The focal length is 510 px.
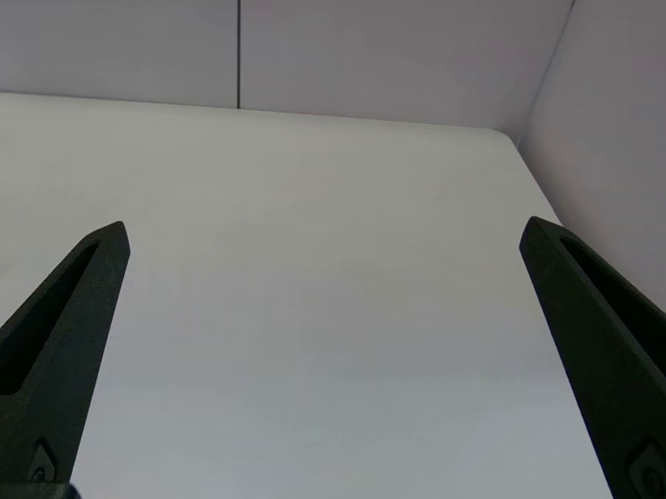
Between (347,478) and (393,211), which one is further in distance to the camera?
(393,211)

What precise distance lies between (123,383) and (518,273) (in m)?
0.362

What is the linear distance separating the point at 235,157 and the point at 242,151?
1.6cm

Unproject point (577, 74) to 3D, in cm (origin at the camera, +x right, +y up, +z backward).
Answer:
(27.3, 19.8, -61.4)

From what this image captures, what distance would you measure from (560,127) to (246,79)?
1.291 ft

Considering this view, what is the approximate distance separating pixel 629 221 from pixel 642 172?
46 millimetres

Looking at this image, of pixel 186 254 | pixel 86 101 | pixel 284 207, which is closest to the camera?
pixel 186 254

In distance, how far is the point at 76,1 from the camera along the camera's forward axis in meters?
0.585

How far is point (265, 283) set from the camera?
44.1 cm

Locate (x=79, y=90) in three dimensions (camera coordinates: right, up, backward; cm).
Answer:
(-35.0, 22.0, -66.9)

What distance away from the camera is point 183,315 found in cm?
40.0

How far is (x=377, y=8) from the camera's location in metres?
0.612

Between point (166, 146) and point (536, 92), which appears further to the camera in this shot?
point (536, 92)

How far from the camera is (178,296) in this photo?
0.415 meters

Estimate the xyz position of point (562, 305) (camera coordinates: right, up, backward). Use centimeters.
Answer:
(4.7, -1.2, -11.2)

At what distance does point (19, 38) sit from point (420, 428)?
0.658 m

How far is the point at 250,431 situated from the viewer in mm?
327

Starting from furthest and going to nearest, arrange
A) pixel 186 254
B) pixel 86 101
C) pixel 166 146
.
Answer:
pixel 86 101 > pixel 166 146 > pixel 186 254

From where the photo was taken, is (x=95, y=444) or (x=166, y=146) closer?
(x=95, y=444)

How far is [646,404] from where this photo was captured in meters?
0.085

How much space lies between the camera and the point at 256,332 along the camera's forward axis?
39.6cm

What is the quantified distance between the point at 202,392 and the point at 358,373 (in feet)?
0.375

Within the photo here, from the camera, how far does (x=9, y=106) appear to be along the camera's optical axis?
2.121 feet
